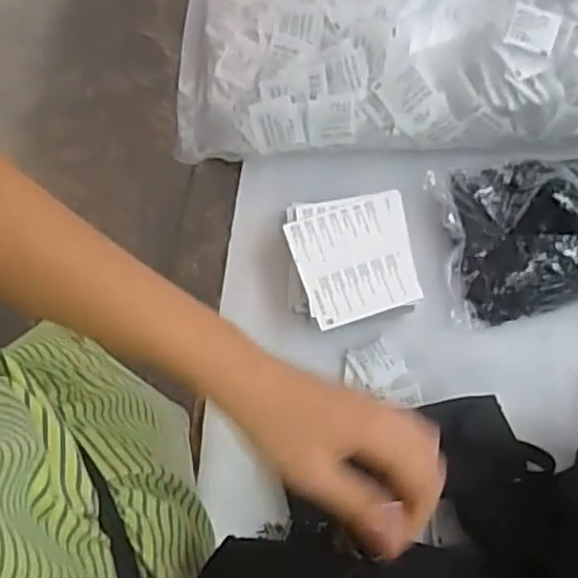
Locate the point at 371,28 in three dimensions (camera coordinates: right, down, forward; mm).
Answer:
(67, -206, 609)

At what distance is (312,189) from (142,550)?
391 mm

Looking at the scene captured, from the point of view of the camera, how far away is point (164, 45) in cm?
171.1

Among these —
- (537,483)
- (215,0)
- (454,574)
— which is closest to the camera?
(454,574)

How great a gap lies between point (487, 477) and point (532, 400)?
95 mm

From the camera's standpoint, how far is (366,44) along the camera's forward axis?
60.6 centimetres

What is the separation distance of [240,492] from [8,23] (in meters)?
1.643

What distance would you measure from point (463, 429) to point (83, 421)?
297 millimetres

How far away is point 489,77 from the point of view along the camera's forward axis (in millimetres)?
612

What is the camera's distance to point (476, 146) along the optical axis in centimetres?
65.4

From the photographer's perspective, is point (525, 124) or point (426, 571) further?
point (525, 124)

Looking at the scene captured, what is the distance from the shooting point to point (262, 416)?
343 millimetres

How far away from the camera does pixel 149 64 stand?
5.443ft

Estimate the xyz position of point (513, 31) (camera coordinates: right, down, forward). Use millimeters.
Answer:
(185, -206, 616)

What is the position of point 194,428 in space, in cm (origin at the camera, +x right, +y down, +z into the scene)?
(-8.3, 12.5, 59.4)

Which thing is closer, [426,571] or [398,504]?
[398,504]

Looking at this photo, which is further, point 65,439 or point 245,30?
point 245,30

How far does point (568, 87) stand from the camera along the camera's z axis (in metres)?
0.611

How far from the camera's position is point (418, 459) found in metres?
0.347

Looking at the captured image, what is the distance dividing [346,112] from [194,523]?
37.0 centimetres

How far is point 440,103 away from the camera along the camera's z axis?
24.24 inches

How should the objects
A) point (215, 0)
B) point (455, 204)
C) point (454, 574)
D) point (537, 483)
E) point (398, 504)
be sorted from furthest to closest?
point (215, 0)
point (455, 204)
point (537, 483)
point (454, 574)
point (398, 504)

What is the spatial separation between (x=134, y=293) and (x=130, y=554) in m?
0.143
